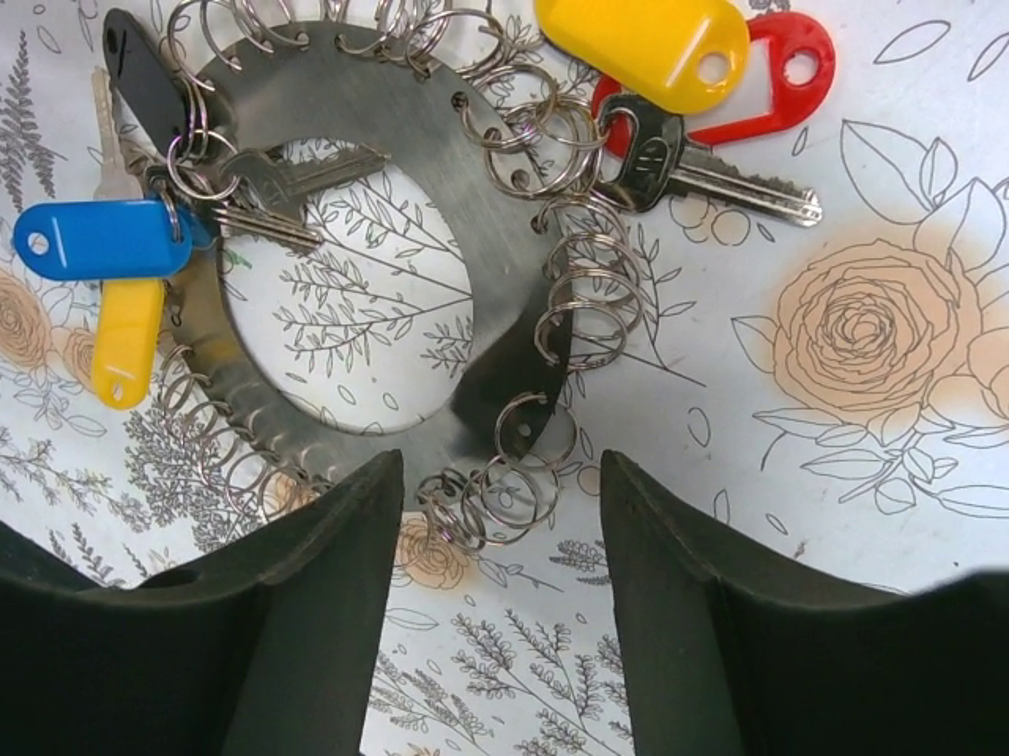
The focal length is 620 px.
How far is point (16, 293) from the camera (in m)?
0.23
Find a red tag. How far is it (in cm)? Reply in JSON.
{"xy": [790, 32], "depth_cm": 12.1}
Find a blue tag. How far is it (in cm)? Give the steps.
Pixel: (120, 237)
Edge pixels: (13, 240), (193, 240)
Span in pixels = 193 − 13 = 180 px
Real span ≈ 5.1 cm
Distance = focal length × real span ÷ span in pixels = 620 × 5.1 ÷ 180 = 17.6 cm
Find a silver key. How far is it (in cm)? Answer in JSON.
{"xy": [281, 188], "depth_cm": 17.3}
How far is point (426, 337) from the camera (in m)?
0.18
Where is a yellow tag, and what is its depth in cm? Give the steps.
Pixel: (131, 300)
Edge pixels: (118, 408), (135, 279)
Span in pixels = √((135 − 118)² + (408 − 279)²) = 130 px
Real span ≈ 4.1 cm
Distance = focal length × real span ÷ span in pixels = 620 × 4.1 ÷ 130 = 19.6 cm
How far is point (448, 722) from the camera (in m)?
0.23
